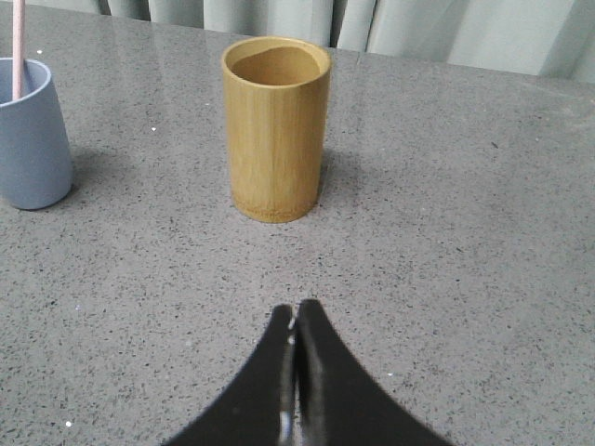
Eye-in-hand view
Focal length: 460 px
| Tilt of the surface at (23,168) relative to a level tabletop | 79 degrees |
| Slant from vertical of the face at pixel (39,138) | 7 degrees |
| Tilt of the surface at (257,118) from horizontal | 89 degrees |
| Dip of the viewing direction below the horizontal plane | 45 degrees |
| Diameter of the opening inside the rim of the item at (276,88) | 3.0 inches |
